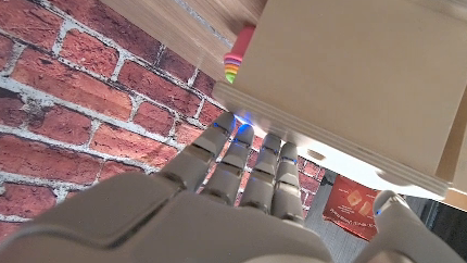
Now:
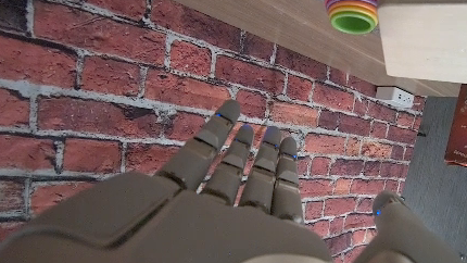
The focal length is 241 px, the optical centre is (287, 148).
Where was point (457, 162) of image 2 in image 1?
[331, 219]
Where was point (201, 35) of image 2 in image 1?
[111, 34]
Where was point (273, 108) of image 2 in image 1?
[180, 128]
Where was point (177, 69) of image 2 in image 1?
[69, 59]
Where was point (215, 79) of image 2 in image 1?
[117, 83]
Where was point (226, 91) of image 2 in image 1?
[127, 99]
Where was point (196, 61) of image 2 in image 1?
[96, 58]
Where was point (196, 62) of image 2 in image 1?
[96, 59]
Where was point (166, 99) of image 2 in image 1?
[43, 87]
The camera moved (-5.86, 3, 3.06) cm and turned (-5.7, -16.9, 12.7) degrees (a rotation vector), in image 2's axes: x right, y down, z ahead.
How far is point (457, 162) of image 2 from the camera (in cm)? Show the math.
Same point in image 1: (331, 219)
Lens distortion: small, but non-square pixels can throw off triangulation
Depth by eye ≈ 50.1 cm
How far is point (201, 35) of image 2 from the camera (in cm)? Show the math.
Same point in image 1: (111, 34)
Lens distortion: small, but non-square pixels can throw off triangulation
Depth by eye ≈ 51.8 cm
